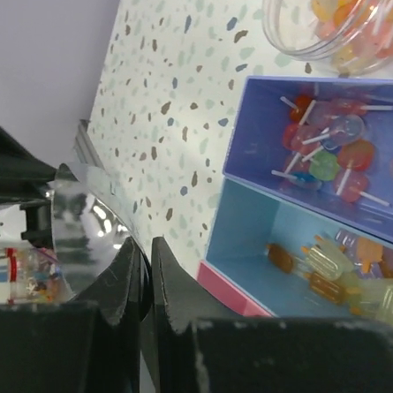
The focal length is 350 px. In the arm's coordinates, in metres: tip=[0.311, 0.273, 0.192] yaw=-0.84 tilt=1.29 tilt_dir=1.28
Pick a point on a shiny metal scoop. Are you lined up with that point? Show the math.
Shiny metal scoop: pixel (83, 222)
Where the gripper would land, going straight down: (367, 238)
Offset right in the image: about -0.030 m
Offset up in the image: about 0.009 m
Image right, in the arm's axes = (cos(yaw), sin(yaw)) = (cos(-0.84), sin(-0.84)) = (0.667, -0.745)
Image up, in the arm's axes = (-sin(yaw), cos(yaw)) = (0.745, 0.667)
Move = offset right * image right + offset up * image up = -0.030 * (0.667, -0.745) + 0.009 * (0.745, 0.667) = (-0.013, 0.028) m
Target = tip + move = (0.311, 0.273) + (-0.013, 0.028) = (0.298, 0.301) m
Length of the move = sqrt((-0.013)^2 + 0.028^2) = 0.031 m
Lined up (within 0.02 m)? 0.031 >= 0.02, so no
